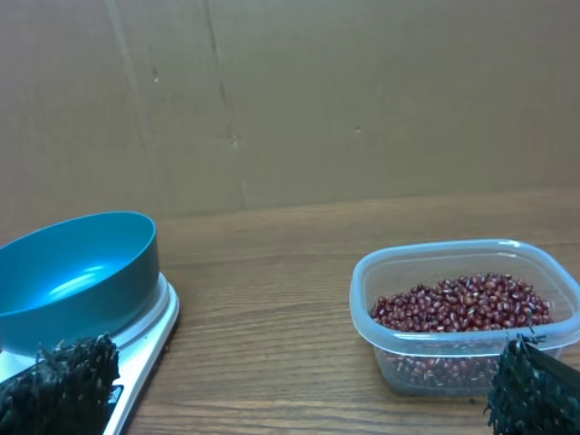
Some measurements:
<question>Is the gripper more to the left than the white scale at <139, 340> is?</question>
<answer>No.</answer>
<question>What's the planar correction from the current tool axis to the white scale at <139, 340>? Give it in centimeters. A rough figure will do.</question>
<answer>It's 15 cm to the left and 18 cm down.</answer>
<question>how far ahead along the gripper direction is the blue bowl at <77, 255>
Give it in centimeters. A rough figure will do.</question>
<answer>Close to 29 cm.</answer>
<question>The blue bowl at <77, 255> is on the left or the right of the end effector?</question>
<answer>Left, no doubt.</answer>
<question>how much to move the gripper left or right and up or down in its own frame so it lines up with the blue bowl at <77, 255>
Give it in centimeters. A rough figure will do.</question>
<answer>The alignment correction needed for the blue bowl at <77, 255> in the end effector's frame is 25 cm to the left and 14 cm down.</answer>
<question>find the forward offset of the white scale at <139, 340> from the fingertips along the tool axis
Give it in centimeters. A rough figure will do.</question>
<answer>20 cm or so.</answer>
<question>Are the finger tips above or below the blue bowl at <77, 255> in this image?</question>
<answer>In the image, the finger tips are below the blue bowl at <77, 255>.</answer>
